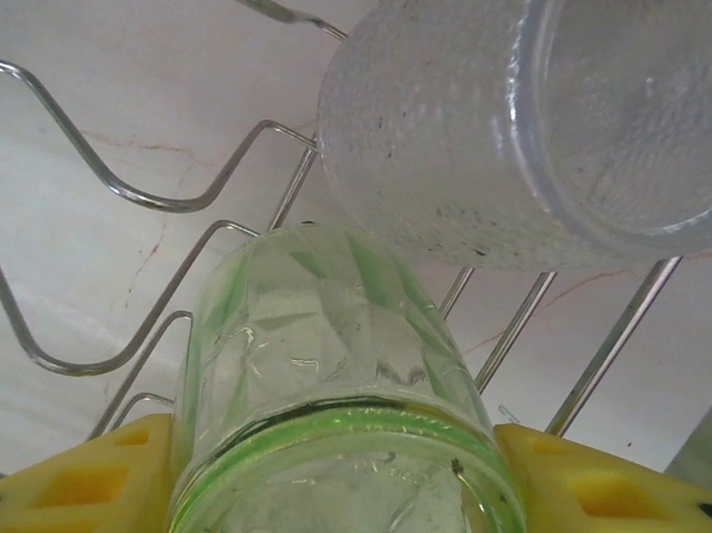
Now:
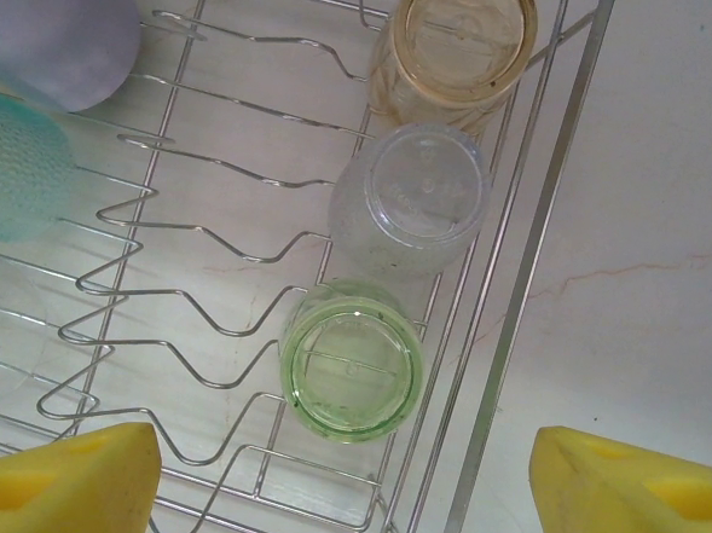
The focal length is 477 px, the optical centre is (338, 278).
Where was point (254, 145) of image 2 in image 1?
out of view
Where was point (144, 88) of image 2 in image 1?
out of view
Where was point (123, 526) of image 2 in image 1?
on the gripper
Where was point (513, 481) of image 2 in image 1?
hidden
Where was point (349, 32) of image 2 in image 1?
out of view
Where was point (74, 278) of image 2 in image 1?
out of view
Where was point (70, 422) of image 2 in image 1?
out of view
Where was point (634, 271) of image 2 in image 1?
out of view
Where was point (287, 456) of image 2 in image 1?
hidden
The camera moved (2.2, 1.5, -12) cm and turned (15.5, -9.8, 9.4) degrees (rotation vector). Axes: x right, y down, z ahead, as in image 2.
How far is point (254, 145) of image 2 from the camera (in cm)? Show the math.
Match in image 1: out of view, so can't triangulate
Estimated depth ≈ 28.8 cm
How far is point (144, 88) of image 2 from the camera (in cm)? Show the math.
Match in image 1: out of view, so can't triangulate
Estimated depth ≈ 29.0 cm
